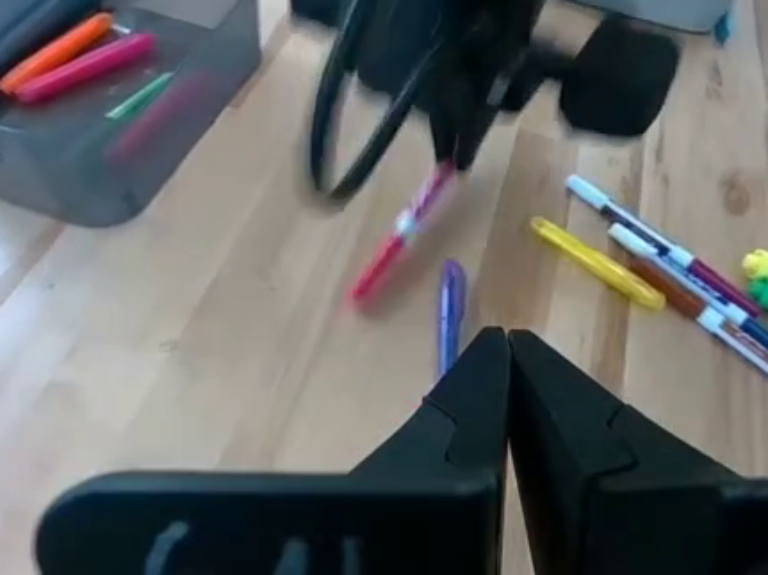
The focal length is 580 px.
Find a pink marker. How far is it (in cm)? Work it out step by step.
Pixel: (130, 48)
Edge pixels: (18, 98), (153, 39)
Size in the image = sqrt((153 - 18)**2 + (98 - 39)**2) = 147 px
Physical size ~ 8.9 cm
Depth = focal length * physical size / size in the image = 580 * 8.9 / 147 = 35.1 cm
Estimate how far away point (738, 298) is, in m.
0.328
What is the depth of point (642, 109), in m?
0.246
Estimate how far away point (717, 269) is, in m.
0.348
